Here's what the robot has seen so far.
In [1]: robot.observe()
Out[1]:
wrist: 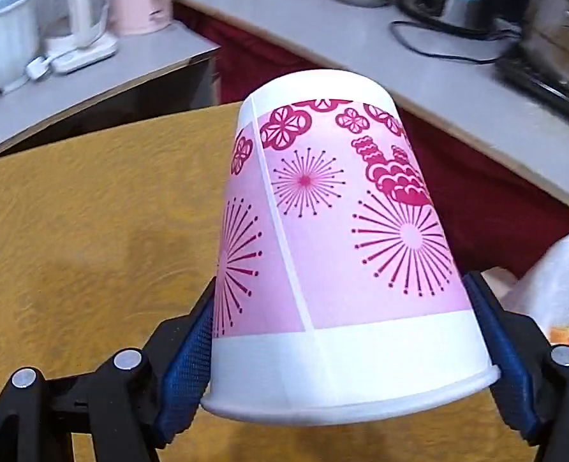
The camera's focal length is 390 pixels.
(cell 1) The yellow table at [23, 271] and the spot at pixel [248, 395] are 37.3 centimetres apart.
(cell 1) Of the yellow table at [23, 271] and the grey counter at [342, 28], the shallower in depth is the yellow table.
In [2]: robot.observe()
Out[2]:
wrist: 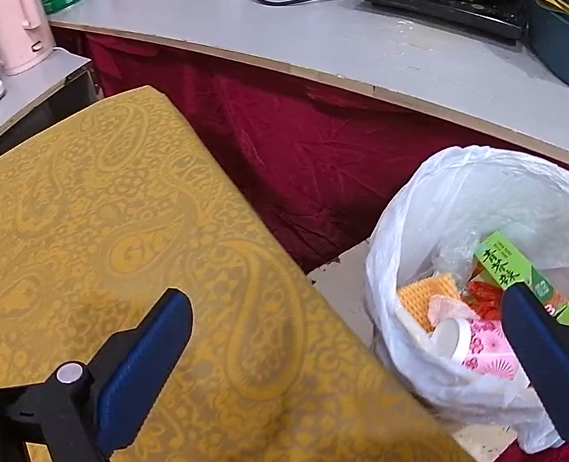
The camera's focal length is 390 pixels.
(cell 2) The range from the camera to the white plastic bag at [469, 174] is 35.8 centimetres.
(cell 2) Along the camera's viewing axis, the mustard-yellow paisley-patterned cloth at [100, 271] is 33.1 centimetres out.
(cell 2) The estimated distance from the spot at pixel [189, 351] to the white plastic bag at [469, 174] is 30.4 centimetres.
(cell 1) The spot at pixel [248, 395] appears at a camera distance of 7.6 centimetres.
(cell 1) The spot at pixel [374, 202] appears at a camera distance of 8.7 centimetres.
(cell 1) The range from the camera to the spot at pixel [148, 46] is 70.9 centimetres.
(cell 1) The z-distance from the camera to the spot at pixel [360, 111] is 10.0 centimetres.
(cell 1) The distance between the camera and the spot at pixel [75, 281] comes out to 34.0 centimetres.
